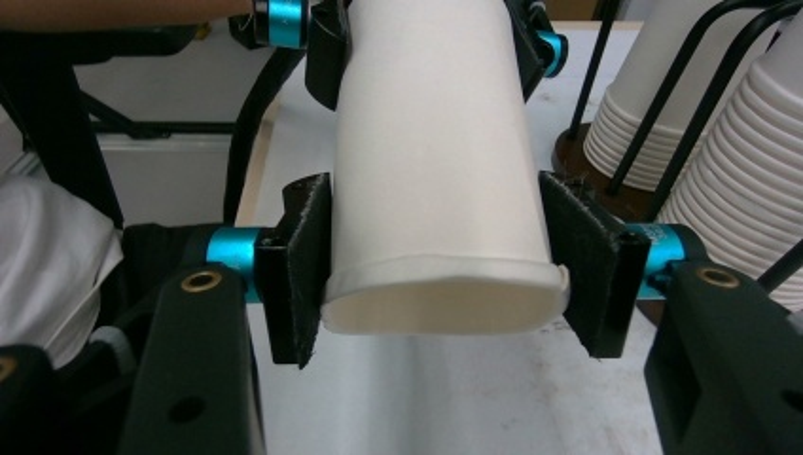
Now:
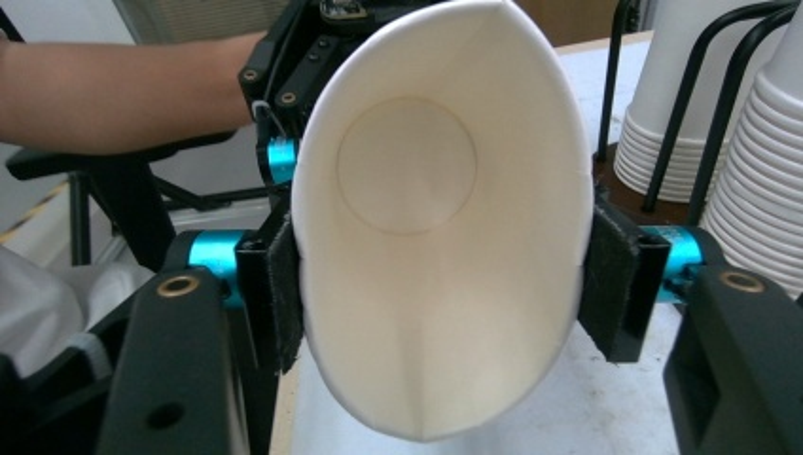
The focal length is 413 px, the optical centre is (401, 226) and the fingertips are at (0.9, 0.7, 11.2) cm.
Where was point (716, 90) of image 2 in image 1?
[709, 76]
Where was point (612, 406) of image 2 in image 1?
[557, 379]
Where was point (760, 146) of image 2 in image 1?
[741, 138]
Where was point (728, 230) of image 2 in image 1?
[690, 219]
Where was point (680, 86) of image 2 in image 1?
[669, 71]
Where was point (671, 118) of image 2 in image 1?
[652, 103]
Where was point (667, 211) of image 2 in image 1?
[630, 196]
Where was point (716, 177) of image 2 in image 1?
[688, 167]
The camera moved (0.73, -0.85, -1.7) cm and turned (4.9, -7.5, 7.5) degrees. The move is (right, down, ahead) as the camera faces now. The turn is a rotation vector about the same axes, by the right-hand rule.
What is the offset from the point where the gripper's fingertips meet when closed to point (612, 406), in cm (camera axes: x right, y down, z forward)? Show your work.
In image 1: (557, 379)
Lens distortion: small
With the camera's turn undone = (557, 379) rotated by (-4.9, 7.5, -7.5) degrees = (653, 404)
Disparity in x = 653 - 612 = 41 px
Pixels from centre = 653 - 401 = 252 px
Depth = (focal length · move right - pixels from centre · move ahead) / disparity = (413 · 0.73 - 252 · (-1.7)) / 41 = (301.49 - (-428.4)) / 41 = 729.89 / 41 = 17.8 cm
Right of the camera = (x - centre x) · depth / focal length = (612 - 401) · 17.8 / 413 = 9.1 cm
Down from the camera = (y - centre y) · depth / focal length = (406 - 226) · 17.8 / 413 = 7.8 cm
From the fingertips = (right, down, depth) - fingertips = (9.1, 7.8, 17.8) - (0.9, 0.7, 11.2) = (8.2, 7.1, 6.6) cm
Between the fingers? no
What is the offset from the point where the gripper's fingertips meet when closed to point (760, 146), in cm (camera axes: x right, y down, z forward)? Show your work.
In image 1: (741, 138)
Lens distortion: small
With the camera's turn undone = (741, 138) rotated by (-4.9, 7.5, -7.5) degrees = (820, 114)
Disparity in x = 820 - 760 = 60 px
Pixels from centre = 820 - 401 = 419 px
Depth = (focal length · move right - pixels from centre · move ahead) / disparity = (413 · 0.73 - 419 · (-1.7)) / 60 = (301.49 - (-712.3)) / 60 = 1013.79 / 60 = 16.9 cm
Right of the camera ≈ 14.9 cm
Down from the camera ≈ -3.3 cm
From the fingertips = (right, down, depth) - fingertips = (14.9, -3.3, 16.9) - (0.9, 0.7, 11.2) = (14.0, -4.0, 5.7) cm
Between the fingers? no
